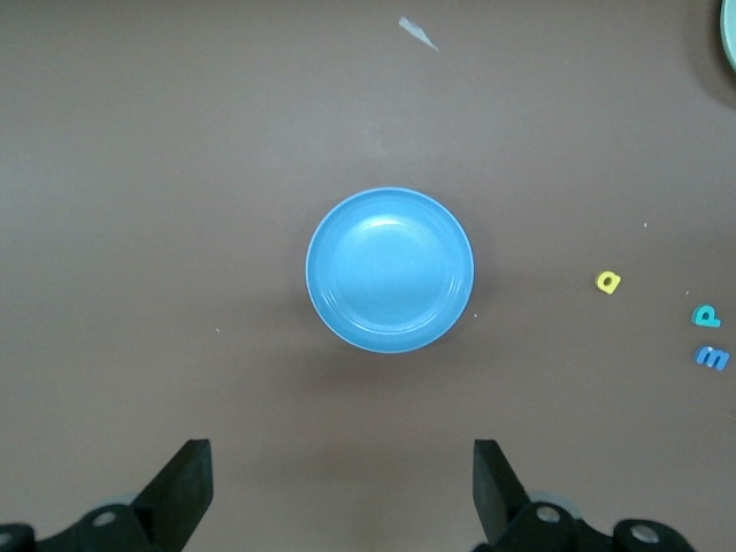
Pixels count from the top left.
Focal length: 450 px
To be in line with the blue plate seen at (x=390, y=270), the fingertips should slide 3.3 centimetres right.
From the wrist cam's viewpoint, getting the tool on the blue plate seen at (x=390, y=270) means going up.
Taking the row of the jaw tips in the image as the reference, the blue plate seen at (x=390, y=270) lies above it.
